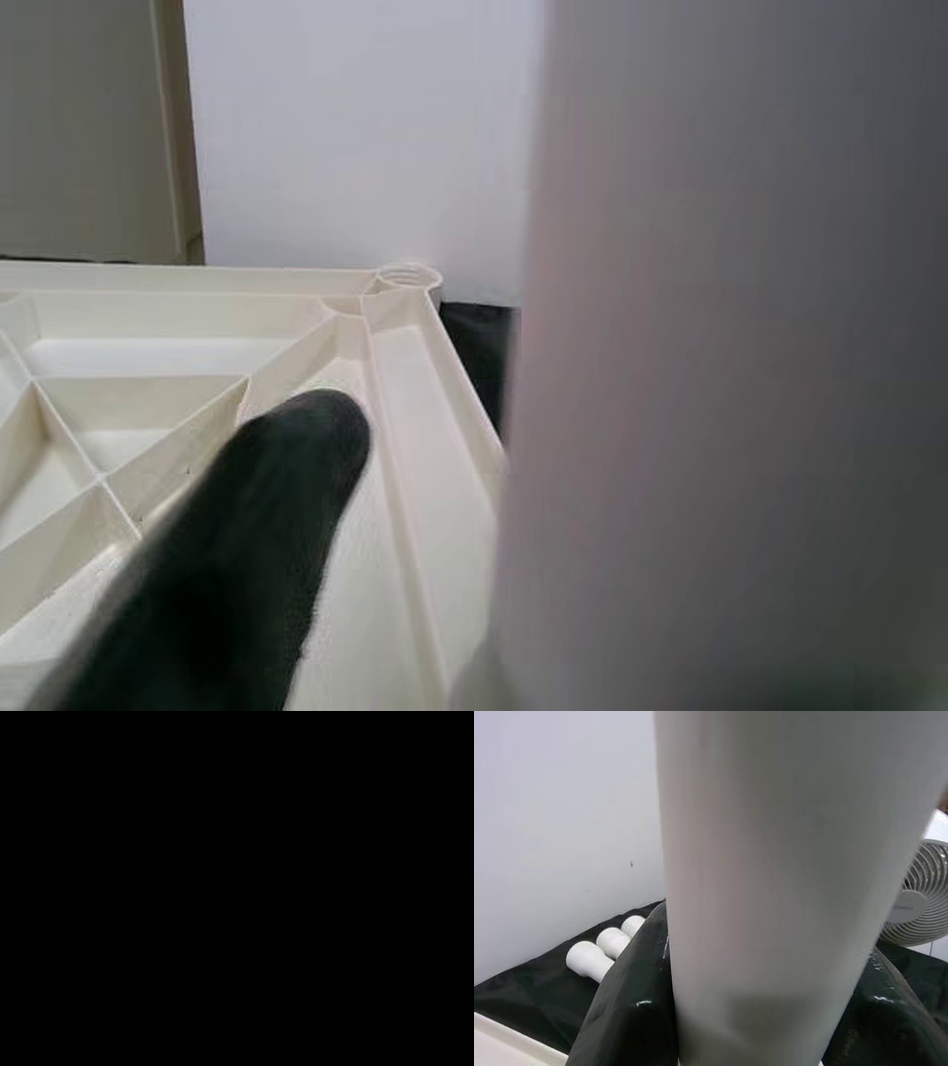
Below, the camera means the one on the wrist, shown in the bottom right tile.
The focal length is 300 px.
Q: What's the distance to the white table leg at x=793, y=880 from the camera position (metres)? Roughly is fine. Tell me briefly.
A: The white table leg at x=793, y=880 is at a depth of 0.05 m.
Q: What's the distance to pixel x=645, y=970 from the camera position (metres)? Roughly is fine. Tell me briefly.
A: Pixel x=645, y=970 is at a depth of 0.06 m.
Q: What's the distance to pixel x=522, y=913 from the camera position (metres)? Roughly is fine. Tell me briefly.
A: Pixel x=522, y=913 is at a depth of 0.45 m.
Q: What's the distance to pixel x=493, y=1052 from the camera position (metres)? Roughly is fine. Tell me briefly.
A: Pixel x=493, y=1052 is at a depth of 0.33 m.
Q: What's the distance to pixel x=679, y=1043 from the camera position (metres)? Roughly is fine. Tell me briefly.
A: Pixel x=679, y=1043 is at a depth of 0.06 m.
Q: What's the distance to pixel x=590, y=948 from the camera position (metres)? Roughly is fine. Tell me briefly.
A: Pixel x=590, y=948 is at a depth of 0.46 m.
